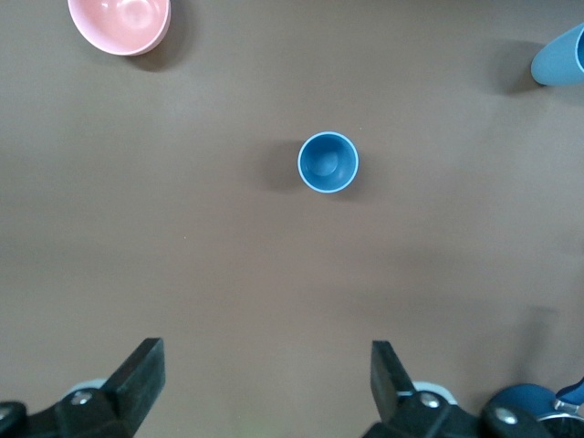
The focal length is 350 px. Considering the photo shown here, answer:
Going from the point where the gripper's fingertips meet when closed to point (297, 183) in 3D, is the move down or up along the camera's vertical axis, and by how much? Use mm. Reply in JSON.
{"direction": "up", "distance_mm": 119}

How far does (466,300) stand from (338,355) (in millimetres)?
245

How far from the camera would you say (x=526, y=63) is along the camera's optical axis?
534 millimetres

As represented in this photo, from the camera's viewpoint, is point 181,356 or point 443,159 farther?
point 181,356

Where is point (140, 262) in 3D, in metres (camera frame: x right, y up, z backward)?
(-0.264, -0.072, -0.602)

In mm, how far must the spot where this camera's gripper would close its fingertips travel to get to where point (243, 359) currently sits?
517

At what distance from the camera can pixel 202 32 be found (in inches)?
20.81

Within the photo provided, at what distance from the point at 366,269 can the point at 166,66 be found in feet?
1.498

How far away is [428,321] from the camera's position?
61.9cm

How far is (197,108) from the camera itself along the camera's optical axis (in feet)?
1.806

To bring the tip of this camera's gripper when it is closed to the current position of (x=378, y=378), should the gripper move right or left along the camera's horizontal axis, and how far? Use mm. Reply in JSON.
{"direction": "right", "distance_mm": 43}

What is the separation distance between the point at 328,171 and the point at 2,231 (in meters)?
0.560

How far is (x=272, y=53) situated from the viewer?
534mm

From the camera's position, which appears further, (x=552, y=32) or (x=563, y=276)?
(x=563, y=276)

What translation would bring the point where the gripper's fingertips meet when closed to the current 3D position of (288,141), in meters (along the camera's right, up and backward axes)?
(0.002, 0.184, -0.396)

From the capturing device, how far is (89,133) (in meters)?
0.560

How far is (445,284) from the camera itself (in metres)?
0.605

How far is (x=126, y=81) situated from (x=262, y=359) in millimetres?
517

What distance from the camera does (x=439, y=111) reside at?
54.8 centimetres

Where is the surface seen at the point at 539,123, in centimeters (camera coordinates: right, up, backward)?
(38.7, 15.3, -55.1)

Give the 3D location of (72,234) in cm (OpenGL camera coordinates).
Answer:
(-37.6, -2.5, -59.3)

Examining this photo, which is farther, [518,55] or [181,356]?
[181,356]

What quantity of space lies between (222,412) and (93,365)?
253 mm

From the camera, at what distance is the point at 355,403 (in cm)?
65.4

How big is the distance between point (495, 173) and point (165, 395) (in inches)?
27.56
